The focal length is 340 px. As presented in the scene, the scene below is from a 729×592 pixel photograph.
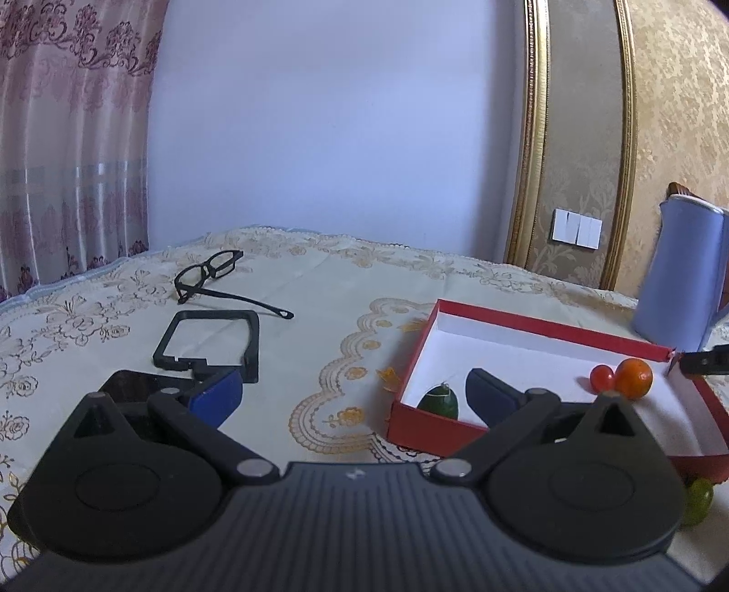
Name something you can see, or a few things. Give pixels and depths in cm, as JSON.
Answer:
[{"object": "dark green fruit", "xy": [438, 401], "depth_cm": 19.4}, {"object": "tray", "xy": [542, 326], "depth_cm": 31.9}, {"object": "dark phone", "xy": [137, 387], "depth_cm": 20.0}]

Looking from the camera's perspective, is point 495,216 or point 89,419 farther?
point 495,216

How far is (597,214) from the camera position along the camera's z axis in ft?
2.63

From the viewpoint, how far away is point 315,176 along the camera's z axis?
97.3 cm

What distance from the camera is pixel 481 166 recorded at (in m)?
0.90

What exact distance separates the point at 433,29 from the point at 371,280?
845mm

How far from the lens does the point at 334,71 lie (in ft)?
2.84

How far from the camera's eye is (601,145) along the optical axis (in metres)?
0.74

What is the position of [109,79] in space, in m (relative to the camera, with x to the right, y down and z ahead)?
(-0.799, -0.676, 0.725)

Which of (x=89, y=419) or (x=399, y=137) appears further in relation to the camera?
(x=399, y=137)

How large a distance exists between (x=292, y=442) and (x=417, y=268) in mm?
429

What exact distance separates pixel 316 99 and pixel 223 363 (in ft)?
2.92

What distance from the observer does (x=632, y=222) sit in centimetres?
80.6

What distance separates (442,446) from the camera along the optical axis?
18.5cm

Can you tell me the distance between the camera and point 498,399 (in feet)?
0.32

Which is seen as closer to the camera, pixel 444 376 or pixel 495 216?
pixel 444 376

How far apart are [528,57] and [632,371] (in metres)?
0.87

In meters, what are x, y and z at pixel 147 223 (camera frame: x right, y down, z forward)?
(-0.773, -0.239, 1.081)
